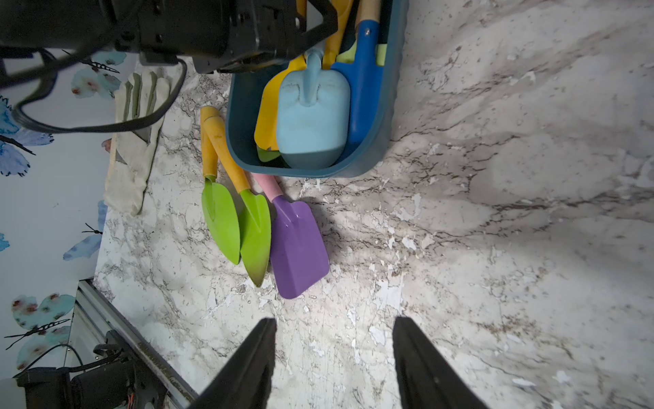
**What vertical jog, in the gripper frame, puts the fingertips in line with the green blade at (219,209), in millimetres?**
48 mm down

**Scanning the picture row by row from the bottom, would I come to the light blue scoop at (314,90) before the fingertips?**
No

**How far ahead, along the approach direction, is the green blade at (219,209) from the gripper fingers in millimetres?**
191 mm

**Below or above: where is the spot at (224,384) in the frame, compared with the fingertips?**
Below

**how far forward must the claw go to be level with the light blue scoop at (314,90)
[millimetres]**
162 mm

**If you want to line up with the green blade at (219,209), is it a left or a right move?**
Left

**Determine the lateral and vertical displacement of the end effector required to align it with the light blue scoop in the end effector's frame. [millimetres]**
14 mm to the left, 81 mm up

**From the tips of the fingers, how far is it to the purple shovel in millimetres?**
154 mm

